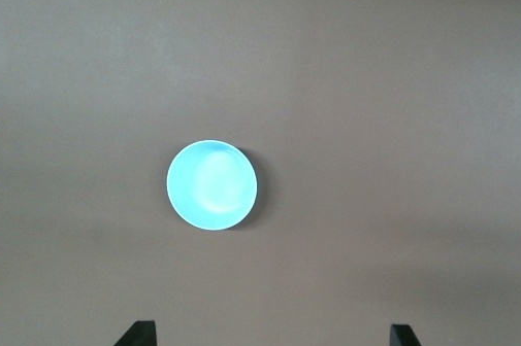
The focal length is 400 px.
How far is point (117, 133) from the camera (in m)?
0.56
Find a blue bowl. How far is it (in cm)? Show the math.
Pixel: (212, 185)
Endpoints: (166, 185), (257, 185)
Size in the image = 257 - 166 = 91 px
Actual size: about 12.2 cm
Distance from the camera = focal length * actual size / size in the image = 400 * 12.2 / 91 = 53.6 cm
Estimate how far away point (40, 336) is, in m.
0.62
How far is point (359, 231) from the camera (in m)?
0.57
